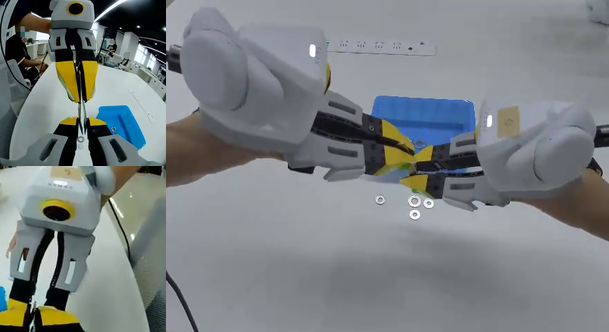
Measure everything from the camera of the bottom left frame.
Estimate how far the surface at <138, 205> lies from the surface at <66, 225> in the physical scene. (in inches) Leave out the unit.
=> 104.7
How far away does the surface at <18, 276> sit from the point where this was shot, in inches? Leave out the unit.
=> 6.0
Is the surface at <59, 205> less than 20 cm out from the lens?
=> yes
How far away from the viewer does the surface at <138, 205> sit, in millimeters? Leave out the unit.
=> 2543
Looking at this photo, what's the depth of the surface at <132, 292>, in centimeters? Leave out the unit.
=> 31.8
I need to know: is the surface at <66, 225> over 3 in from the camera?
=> yes
